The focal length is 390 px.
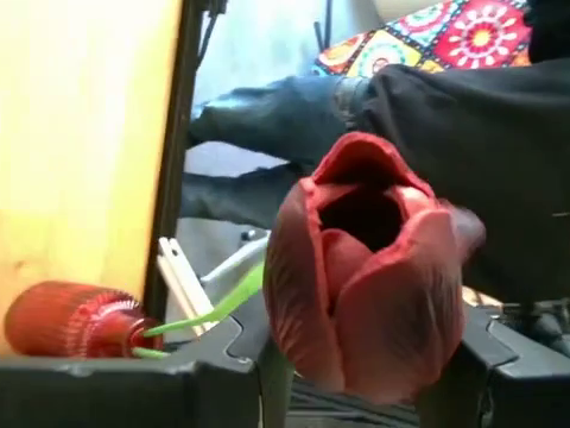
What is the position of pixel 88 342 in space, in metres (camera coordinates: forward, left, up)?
(0.265, 0.134, -0.088)

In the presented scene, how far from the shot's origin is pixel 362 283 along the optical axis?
60 mm

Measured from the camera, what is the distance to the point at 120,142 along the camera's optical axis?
36.6cm

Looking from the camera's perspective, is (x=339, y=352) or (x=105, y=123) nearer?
(x=339, y=352)

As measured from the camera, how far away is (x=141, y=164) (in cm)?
38.6

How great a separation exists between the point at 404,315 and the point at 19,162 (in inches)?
12.89

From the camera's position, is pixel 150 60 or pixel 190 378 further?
pixel 150 60

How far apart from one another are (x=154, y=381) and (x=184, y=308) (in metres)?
0.372

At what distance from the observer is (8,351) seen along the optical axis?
0.290 m

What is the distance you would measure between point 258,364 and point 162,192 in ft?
1.204

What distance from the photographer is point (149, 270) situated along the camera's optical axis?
1.294 feet

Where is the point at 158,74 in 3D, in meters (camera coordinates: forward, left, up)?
(0.402, 0.131, 0.144)

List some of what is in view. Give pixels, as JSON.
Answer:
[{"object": "mauve tulip", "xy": [367, 279]}]

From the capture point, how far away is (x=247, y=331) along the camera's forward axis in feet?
0.225

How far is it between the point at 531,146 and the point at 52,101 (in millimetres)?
545

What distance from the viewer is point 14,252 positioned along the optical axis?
294 millimetres

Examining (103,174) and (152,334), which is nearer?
(152,334)

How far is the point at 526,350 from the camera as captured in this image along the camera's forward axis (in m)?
0.062
